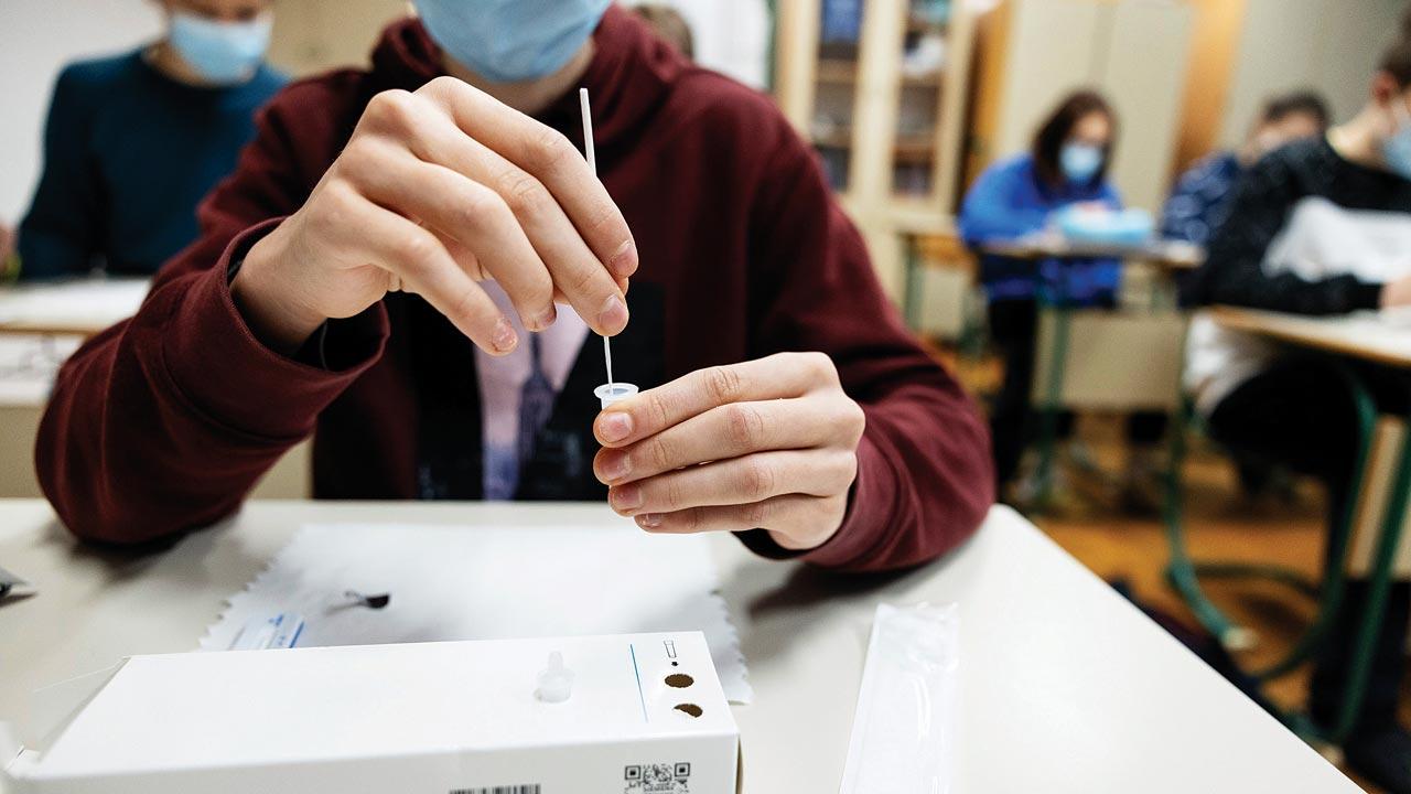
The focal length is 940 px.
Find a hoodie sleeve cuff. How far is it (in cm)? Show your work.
Pixel: (251, 366)
Opposite edges: (150, 298), (351, 383)
Apparent size = √((351 - 150)² + (383 - 298)²) = 218 px
Physical size ≈ 9.8 cm
Distance = focal length × physical size / apparent size = 940 × 9.8 / 218 = 42.3 cm
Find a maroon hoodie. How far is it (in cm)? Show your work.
Pixel: (417, 373)
Opposite edges: (64, 366), (882, 296)
Apparent size = √((882 - 64)² + (366 - 296)²) = 821 px
Physical size ≈ 51.4 cm
Distance = focal length × physical size / apparent size = 940 × 51.4 / 821 = 58.9 cm
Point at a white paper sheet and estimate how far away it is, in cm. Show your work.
Pixel: (488, 588)
Opposite edges: (238, 592), (721, 601)
Apparent size = √((721 - 238)² + (601 - 592)²) = 483 px
Physical size ≈ 23.7 cm
Distance = focal length × physical size / apparent size = 940 × 23.7 / 483 = 46.1 cm
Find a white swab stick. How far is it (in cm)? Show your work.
Pixel: (595, 172)
Opposite edges: (584, 88), (610, 385)
Apparent size = √((610 - 584)² + (385 - 88)²) = 298 px
Physical size ≈ 12.0 cm
Distance = focal length × physical size / apparent size = 940 × 12.0 / 298 = 37.9 cm
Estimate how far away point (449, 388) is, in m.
0.616
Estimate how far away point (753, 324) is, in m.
0.638
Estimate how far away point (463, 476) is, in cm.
63.0
